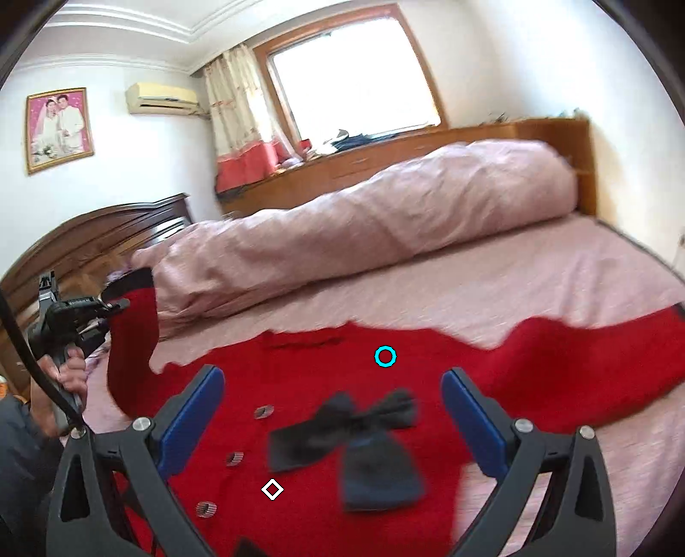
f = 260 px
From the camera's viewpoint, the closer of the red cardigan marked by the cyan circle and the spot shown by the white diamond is the spot shown by the white diamond.
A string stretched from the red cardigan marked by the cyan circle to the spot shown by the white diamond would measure 200 mm.
